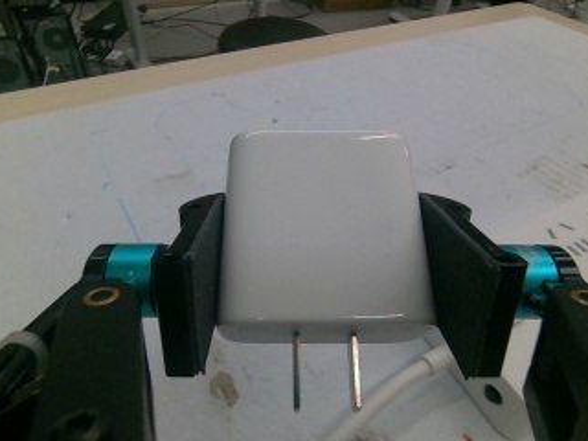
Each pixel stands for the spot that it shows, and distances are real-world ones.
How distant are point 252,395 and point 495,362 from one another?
0.445 feet

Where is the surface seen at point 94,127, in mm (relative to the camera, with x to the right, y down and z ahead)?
(-165, -77, 324)

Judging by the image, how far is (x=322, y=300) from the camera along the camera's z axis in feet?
0.30

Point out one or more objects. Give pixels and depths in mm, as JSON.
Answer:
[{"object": "white plug adapter", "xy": [320, 239], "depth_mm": 97}]

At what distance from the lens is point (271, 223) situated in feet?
0.32

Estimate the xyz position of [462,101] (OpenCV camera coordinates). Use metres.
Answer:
(0.169, -0.120, 0.405)

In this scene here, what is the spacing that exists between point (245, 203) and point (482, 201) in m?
0.25

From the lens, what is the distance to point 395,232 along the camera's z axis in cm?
9.8

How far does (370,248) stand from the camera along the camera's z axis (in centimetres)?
9.6

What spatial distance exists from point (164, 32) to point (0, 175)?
2.17 metres

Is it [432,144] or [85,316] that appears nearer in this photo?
[85,316]

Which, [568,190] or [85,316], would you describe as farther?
[568,190]

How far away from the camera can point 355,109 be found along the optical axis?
377 millimetres

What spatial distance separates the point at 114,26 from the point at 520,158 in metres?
2.08

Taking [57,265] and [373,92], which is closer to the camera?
[57,265]

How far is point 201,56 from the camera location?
198.3 cm

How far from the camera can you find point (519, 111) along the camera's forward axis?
40.0cm

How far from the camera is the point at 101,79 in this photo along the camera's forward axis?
416mm
